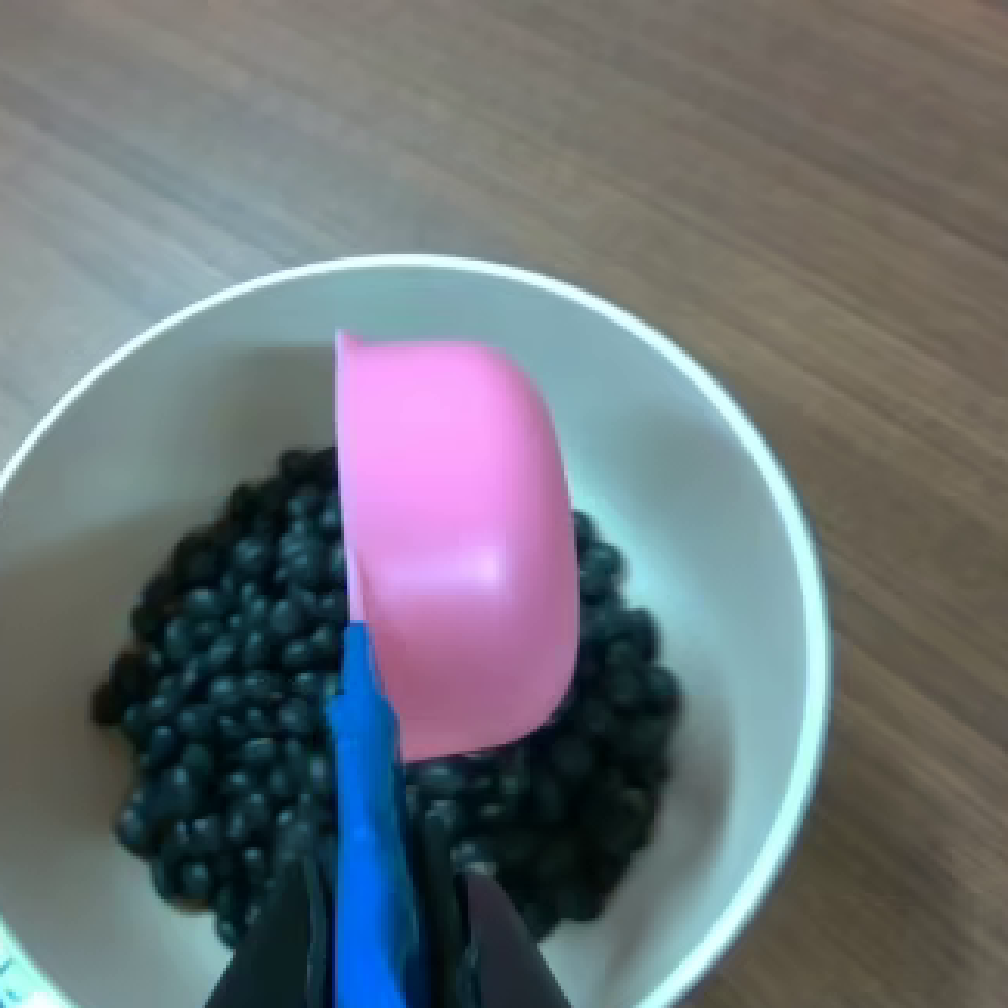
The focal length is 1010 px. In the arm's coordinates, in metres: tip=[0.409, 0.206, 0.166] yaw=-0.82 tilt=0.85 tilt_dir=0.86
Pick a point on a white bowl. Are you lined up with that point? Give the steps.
White bowl: at (175, 423)
Spot straight below the gripper: (485, 975)
Gap right in the image ≈ -0.067 m
Gap up in the image ≈ 0.120 m
Image right, in the arm's axes = (cos(yaw), sin(yaw)) = (cos(-0.82), sin(-0.82)) = (0.682, -0.731)
Image up, in the arm's axes = (-sin(yaw), cos(yaw)) = (0.731, 0.682)
Move = gap right × image right + gap up × image up = -0.067 × (0.682, -0.731) + 0.120 × (0.731, 0.682) = (0.042, 0.131) m
New position = tip + move = (0.409, 0.206) + (0.042, 0.131) = (0.451, 0.337) m
Length of the move = √(0.042² + 0.131²) = 0.138 m
Lined up (within 0.02 m)? 0.138 ≥ 0.02, so no
